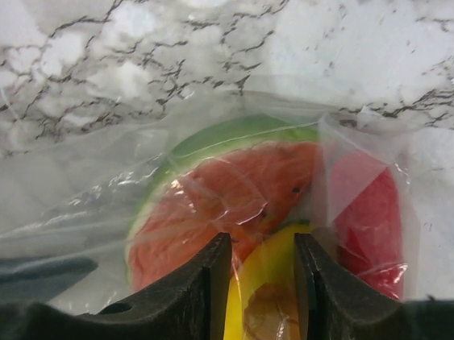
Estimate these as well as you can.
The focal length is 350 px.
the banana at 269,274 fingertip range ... 1.5 centimetres
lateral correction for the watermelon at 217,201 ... 2.0 centimetres to the left
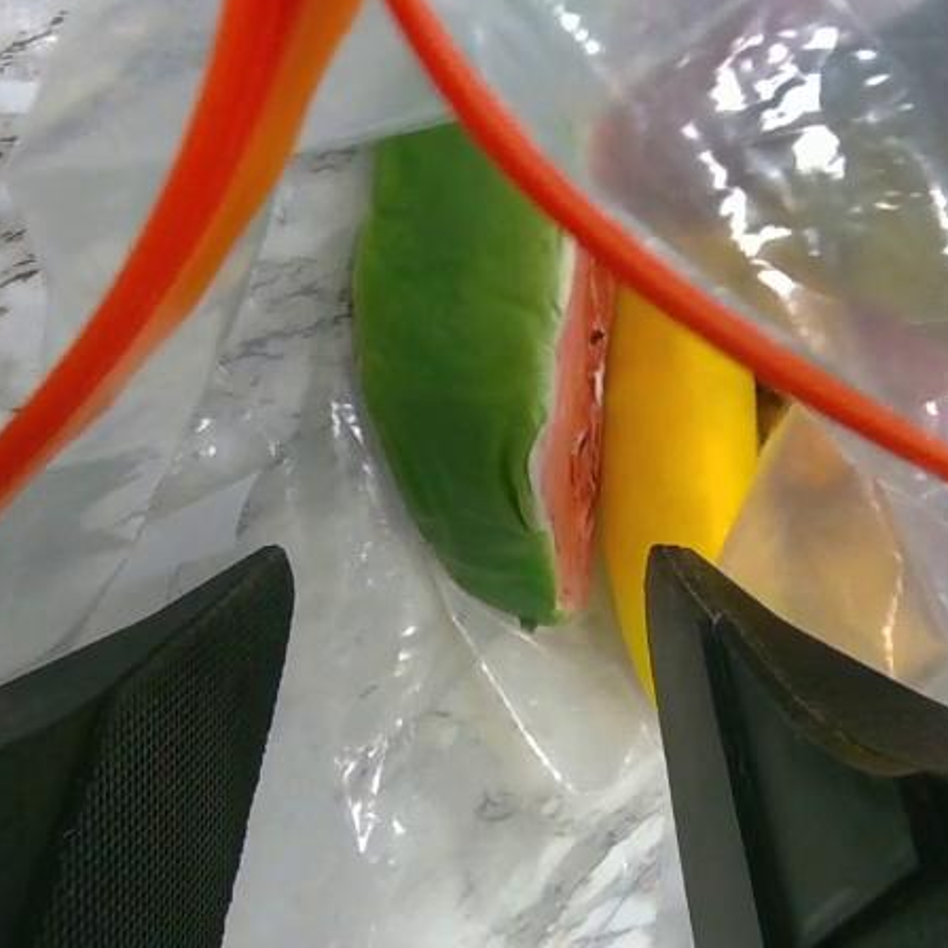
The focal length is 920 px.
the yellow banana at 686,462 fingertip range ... 7.1 centimetres
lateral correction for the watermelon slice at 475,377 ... 0.1 centimetres to the right
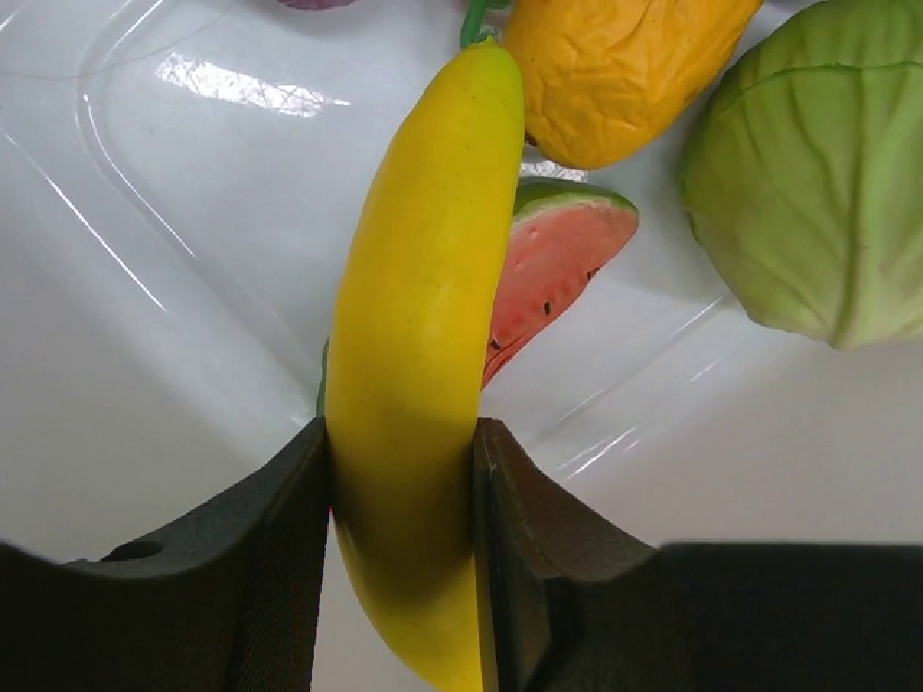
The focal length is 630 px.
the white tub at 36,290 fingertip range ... 14.4 centimetres
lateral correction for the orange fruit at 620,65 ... 5.5 centimetres to the right
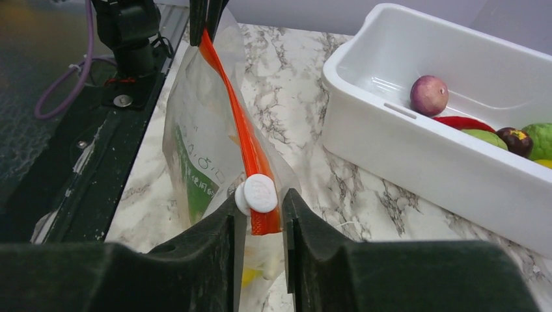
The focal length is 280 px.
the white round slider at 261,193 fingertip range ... 2.8 centimetres
